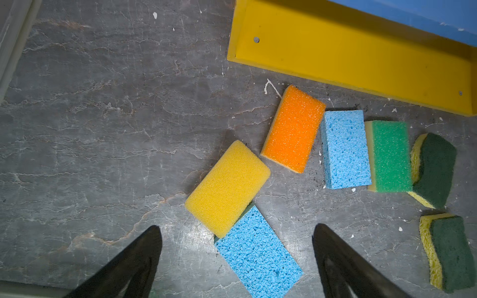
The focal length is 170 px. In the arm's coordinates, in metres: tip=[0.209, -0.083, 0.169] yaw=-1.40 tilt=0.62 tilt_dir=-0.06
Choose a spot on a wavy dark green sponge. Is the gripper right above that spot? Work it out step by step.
Wavy dark green sponge: at (434, 169)
Going straight down, the gripper lands at: (220, 195)
Error right in the picture ≈ 0.370 m
Error up in the picture ≈ 0.028 m
Picture right, in the arm's axes = (cos(yaw), sin(yaw)) = (cos(-1.40), sin(-1.40)) = (0.170, -0.985)
Picture up, in the arm's axes = (-sin(yaw), cos(yaw)) = (0.985, 0.170)
Move = error right × picture right + error up × picture up = 0.370 × (0.170, -0.985) + 0.028 × (0.985, 0.170) = (0.090, -0.360) m
Target = tip + move = (0.209, -0.083) + (0.090, -0.360) = (0.299, -0.443) m
Length of the move = √(0.090² + (-0.360)²) = 0.371 m
Lined up (within 0.02 m)? 0.371 ≥ 0.02, so no
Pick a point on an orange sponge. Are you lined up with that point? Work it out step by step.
Orange sponge: at (293, 129)
Going straight down, the gripper lands at: (220, 195)
Error right in the picture ≈ 0.113 m
Error up in the picture ≈ 0.090 m
Picture right, in the arm's axes = (cos(yaw), sin(yaw)) = (cos(-1.40), sin(-1.40)) = (0.170, -0.985)
Picture up, in the arm's axes = (-sin(yaw), cos(yaw)) = (0.985, 0.170)
Move = error right × picture right + error up × picture up = 0.113 × (0.170, -0.985) + 0.090 × (0.985, 0.170) = (0.108, -0.096) m
Target = tip + move = (0.209, -0.083) + (0.108, -0.096) = (0.317, -0.179) m
Length of the move = √(0.108² + (-0.096)²) = 0.144 m
Lined up (within 0.02 m)? 0.144 ≥ 0.02, so no
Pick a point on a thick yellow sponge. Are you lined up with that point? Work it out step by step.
Thick yellow sponge: at (226, 184)
Going straight down, the gripper lands at: (220, 195)
Error right in the picture ≈ 0.008 m
Error up in the picture ≈ 0.014 m
Picture right, in the arm's axes = (cos(yaw), sin(yaw)) = (cos(-1.40), sin(-1.40)) = (0.170, -0.985)
Picture up, in the arm's axes = (-sin(yaw), cos(yaw)) = (0.985, 0.170)
Move = error right × picture right + error up × picture up = 0.008 × (0.170, -0.985) + 0.014 × (0.985, 0.170) = (0.015, -0.005) m
Target = tip + move = (0.209, -0.083) + (0.015, -0.005) = (0.224, -0.088) m
Length of the move = √(0.015² + (-0.005)²) = 0.016 m
Lined up (within 0.02 m)? 0.016 < 0.02, so yes
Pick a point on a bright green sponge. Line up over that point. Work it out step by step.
Bright green sponge: at (389, 156)
Going straight down, the gripper lands at: (220, 195)
Error right in the picture ≈ 0.287 m
Error up in the picture ≈ 0.050 m
Picture right, in the arm's axes = (cos(yaw), sin(yaw)) = (cos(-1.40), sin(-1.40)) = (0.170, -0.985)
Picture up, in the arm's axes = (-sin(yaw), cos(yaw)) = (0.985, 0.170)
Move = error right × picture right + error up × picture up = 0.287 × (0.170, -0.985) + 0.050 × (0.985, 0.170) = (0.098, -0.274) m
Target = tip + move = (0.209, -0.083) + (0.098, -0.274) = (0.307, -0.357) m
Length of the move = √(0.098² + (-0.274)²) = 0.291 m
Already lined up (within 0.02 m)? 0.291 ≥ 0.02, so no
